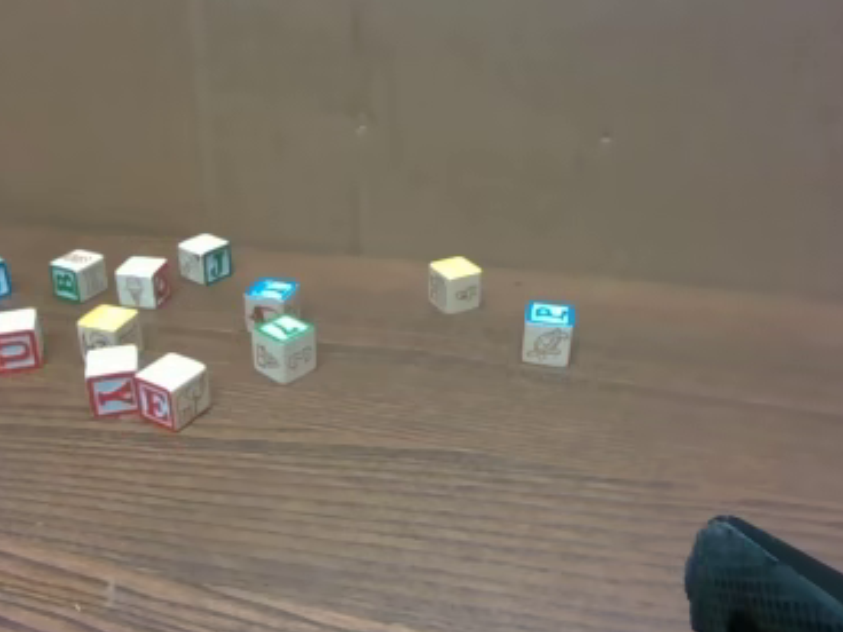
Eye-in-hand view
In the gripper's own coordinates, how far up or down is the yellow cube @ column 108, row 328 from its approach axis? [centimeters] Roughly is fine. You'd move 16 centimeters down.
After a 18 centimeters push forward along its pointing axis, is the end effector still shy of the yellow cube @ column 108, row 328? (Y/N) Y.
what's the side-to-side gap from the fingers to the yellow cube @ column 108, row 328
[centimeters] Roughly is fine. Best guess: 15 centimeters to the left.
